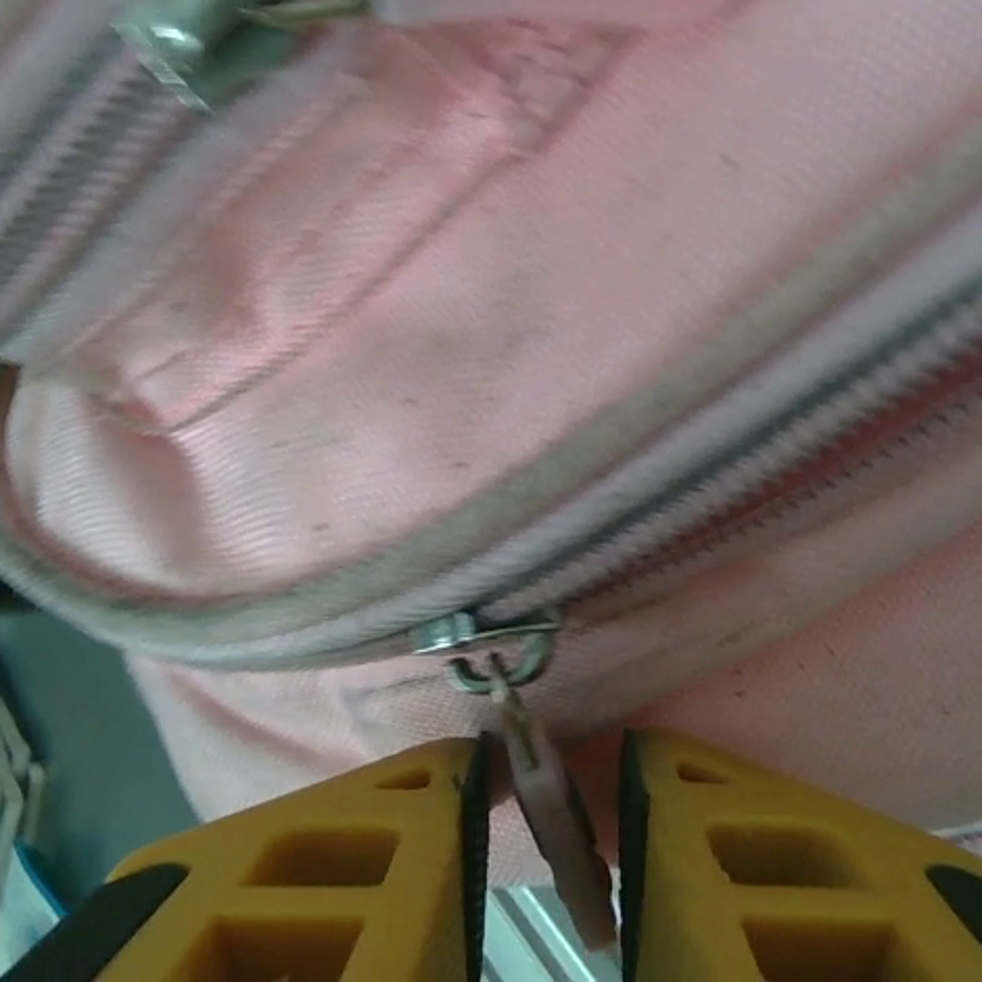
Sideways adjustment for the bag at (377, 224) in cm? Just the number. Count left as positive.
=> +1.9
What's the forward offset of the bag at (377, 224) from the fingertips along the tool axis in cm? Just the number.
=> 2.0
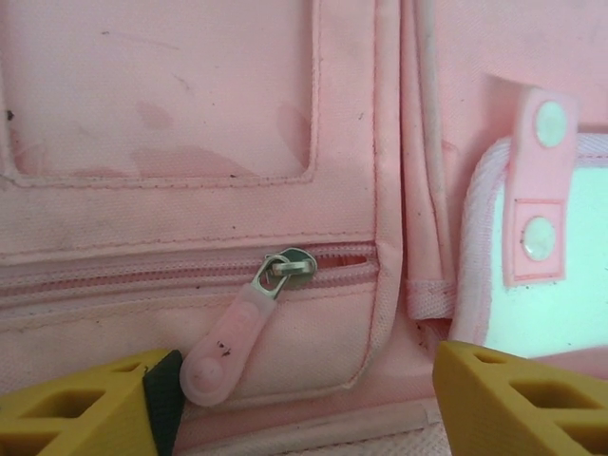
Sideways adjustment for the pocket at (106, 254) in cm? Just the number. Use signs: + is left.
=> +4.8
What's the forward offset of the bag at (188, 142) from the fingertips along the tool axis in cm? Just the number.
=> 2.6
